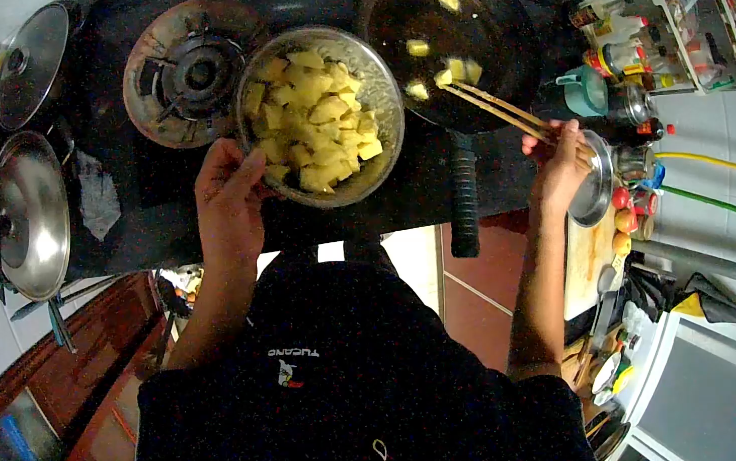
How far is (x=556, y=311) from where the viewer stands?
32.0cm

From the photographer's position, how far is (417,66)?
1.422 feet

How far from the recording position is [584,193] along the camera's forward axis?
72.2 cm

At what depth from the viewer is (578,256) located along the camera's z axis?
727 millimetres

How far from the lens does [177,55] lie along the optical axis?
381 millimetres

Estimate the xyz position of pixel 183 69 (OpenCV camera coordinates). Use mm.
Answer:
(-304, -262, 390)

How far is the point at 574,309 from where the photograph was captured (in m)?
0.76

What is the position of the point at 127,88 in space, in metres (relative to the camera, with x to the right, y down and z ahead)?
(-0.382, -0.221, 0.339)

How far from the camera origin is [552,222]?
0.31m

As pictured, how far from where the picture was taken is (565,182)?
0.954 ft

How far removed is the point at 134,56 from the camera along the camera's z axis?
12.94 inches
